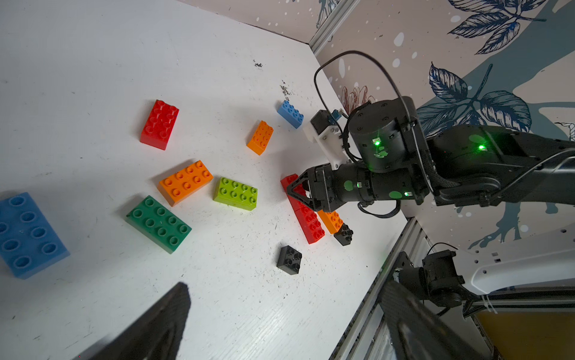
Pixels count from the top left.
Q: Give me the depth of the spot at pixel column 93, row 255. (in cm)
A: 20.7
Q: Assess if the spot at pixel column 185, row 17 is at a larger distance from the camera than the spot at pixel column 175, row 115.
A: Yes.
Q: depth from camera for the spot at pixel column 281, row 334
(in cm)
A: 28.8
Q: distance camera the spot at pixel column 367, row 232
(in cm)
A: 51.6
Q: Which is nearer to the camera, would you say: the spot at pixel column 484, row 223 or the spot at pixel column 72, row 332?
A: spot at pixel column 72, row 332
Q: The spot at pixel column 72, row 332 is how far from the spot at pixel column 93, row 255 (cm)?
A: 6.1
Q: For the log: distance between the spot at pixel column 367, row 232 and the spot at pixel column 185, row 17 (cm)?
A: 62.4
